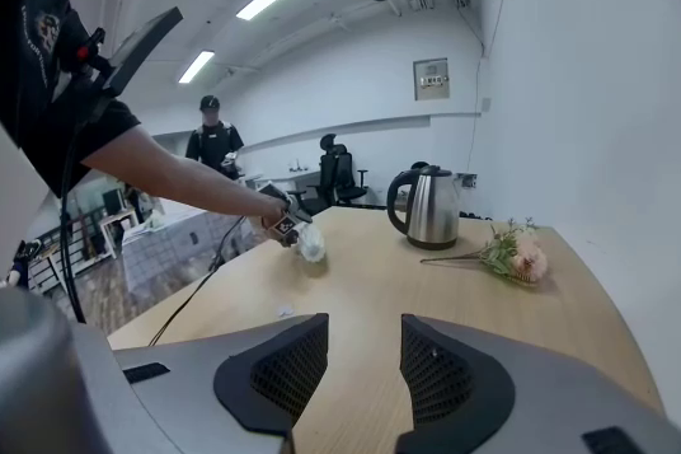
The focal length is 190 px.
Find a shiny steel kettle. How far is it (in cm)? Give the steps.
Pixel: (432, 207)
Opposite edges: (422, 168), (422, 247)
Size in the image = 247 - 168 = 79 px
Physical size ≈ 21.9 cm
Distance = focal length · physical size / size in the image = 190 · 21.9 / 79 = 52.7 cm
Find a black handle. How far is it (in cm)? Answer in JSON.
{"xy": [409, 176], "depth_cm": 51.9}
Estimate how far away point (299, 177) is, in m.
2.720
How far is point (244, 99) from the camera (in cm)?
366.7
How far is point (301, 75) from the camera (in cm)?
282.0
